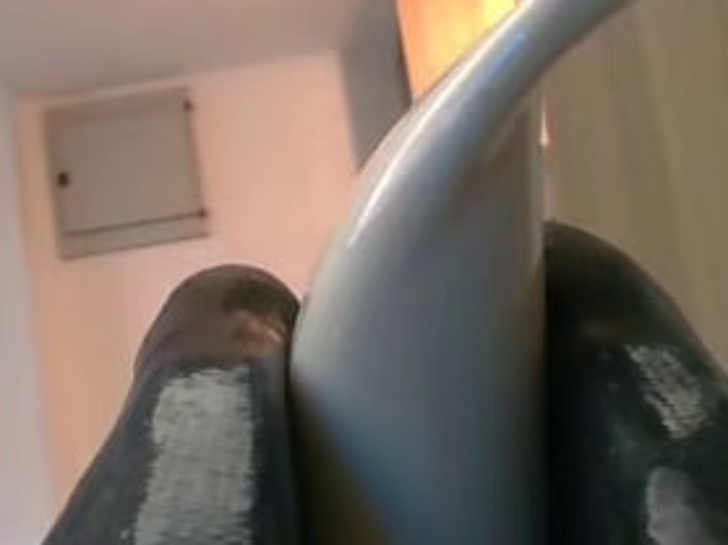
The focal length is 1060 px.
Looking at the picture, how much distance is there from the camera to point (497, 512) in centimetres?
7.3

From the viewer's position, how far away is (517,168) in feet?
0.250

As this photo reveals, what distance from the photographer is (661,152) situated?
87.1 cm

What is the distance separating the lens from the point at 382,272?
2.87 inches

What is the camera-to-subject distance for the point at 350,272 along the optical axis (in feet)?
0.242

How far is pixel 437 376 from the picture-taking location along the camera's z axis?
7.2cm

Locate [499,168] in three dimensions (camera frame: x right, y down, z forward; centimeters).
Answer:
(0.9, -0.7, 7.5)

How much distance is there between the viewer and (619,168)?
873 millimetres

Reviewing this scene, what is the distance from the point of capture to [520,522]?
0.241 feet

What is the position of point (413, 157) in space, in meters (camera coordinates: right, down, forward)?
(0.003, -0.008, 0.074)

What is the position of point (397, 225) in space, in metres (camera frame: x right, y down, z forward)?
(0.002, -0.003, 0.073)

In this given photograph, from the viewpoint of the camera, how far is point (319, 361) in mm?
73
